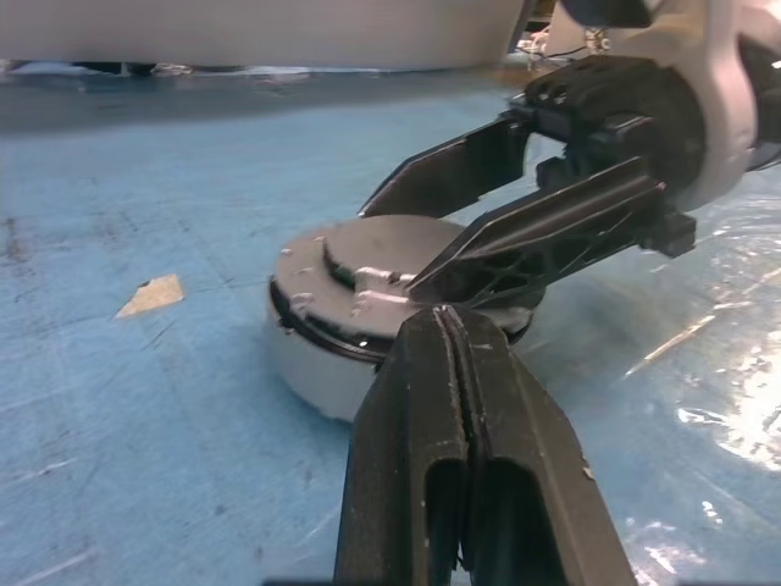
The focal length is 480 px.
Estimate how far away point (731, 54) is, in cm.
14.2
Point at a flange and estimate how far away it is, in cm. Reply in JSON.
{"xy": [339, 304], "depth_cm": 14.3}
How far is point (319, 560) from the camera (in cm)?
12.1
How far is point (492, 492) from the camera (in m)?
0.06
